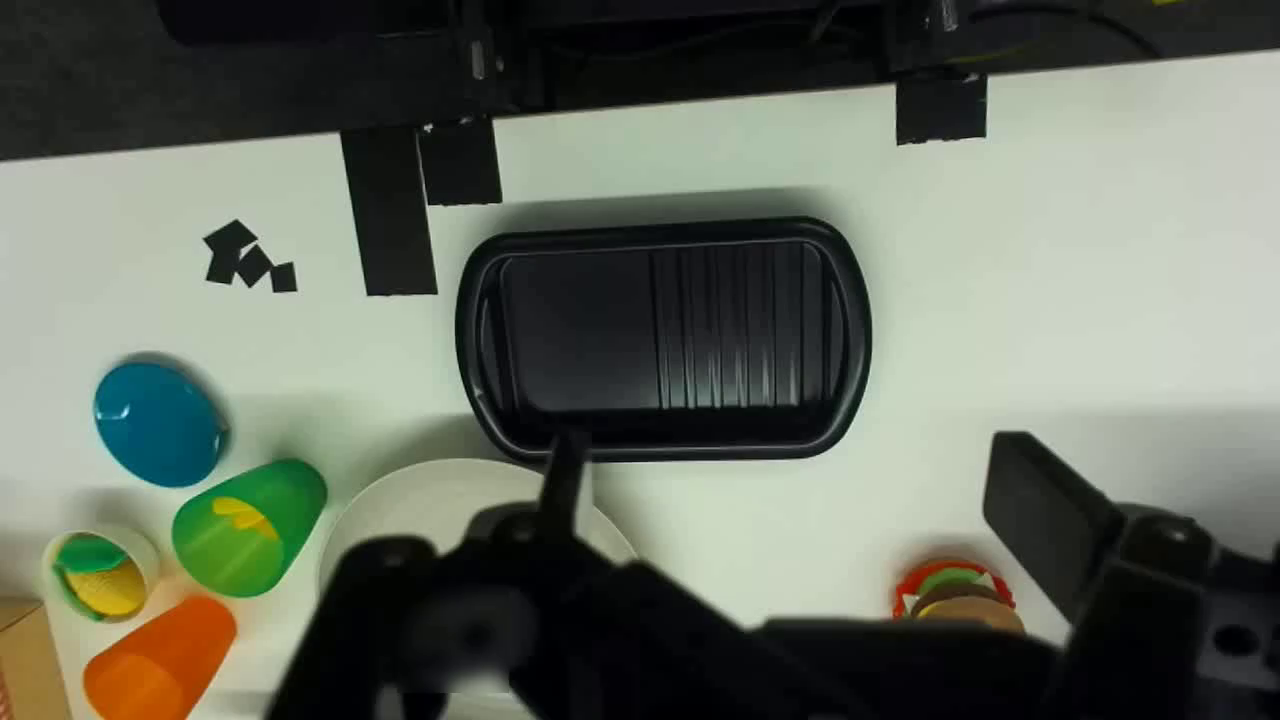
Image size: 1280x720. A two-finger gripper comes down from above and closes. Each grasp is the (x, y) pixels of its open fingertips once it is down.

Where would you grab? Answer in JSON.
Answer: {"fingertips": [[189, 487], [303, 566]]}

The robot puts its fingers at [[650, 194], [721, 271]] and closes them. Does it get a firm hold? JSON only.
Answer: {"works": false, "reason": "off_balance"}

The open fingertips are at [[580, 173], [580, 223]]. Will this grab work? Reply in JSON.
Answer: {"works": false, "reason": "finger_hits_object"}

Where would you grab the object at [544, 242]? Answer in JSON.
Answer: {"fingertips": [[689, 478], [698, 382]]}

